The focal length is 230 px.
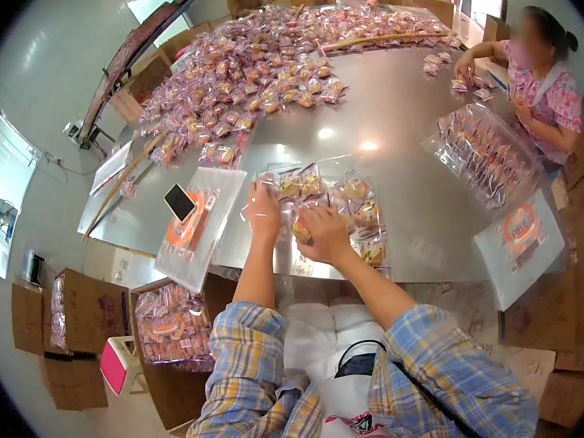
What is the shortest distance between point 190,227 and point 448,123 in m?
0.911

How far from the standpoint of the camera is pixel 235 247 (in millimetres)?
642

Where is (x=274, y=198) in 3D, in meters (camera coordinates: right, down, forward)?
(-0.040, -0.047, 0.521)

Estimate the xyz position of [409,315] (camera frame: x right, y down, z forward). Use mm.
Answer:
(174, 145, 281)

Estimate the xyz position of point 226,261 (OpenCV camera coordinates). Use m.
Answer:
(-0.188, 0.121, 0.621)

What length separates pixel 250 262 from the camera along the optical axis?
0.434 meters

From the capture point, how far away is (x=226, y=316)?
0.314m

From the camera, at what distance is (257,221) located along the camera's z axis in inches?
19.21

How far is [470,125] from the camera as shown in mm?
527

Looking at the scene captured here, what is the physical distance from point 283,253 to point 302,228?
125 mm

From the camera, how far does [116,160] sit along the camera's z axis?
1.080 meters

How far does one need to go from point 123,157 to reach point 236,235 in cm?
108.3

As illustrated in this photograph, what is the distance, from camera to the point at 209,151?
0.767 m

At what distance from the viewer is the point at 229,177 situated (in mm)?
735

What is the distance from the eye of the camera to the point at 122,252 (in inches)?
60.22
